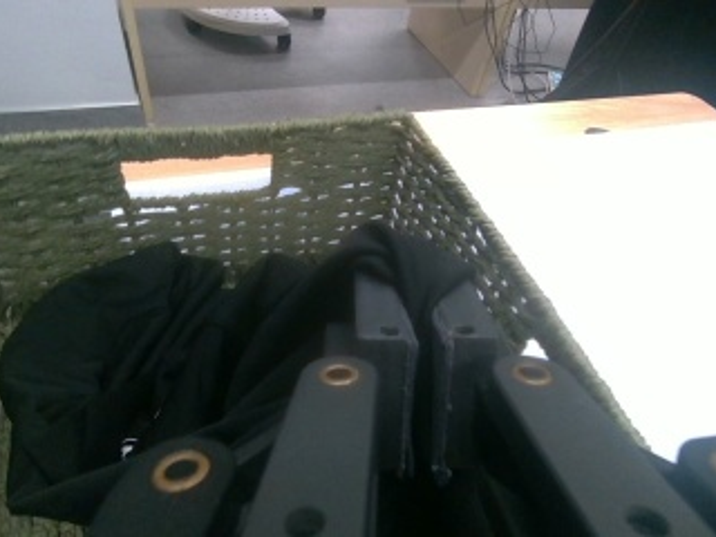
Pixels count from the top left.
The camera is separated from pixel (45,41) by 1166 mm.
Pixel (656,361) sits 352 mm from the camera.
The range from the camera to pixel (253,79) is 1678 mm.
In camera coordinates, pixel (121,206) has a depth of 270 mm.
Given pixel (578,159) and pixel (41,112), the farther one from the lens is pixel (41,112).
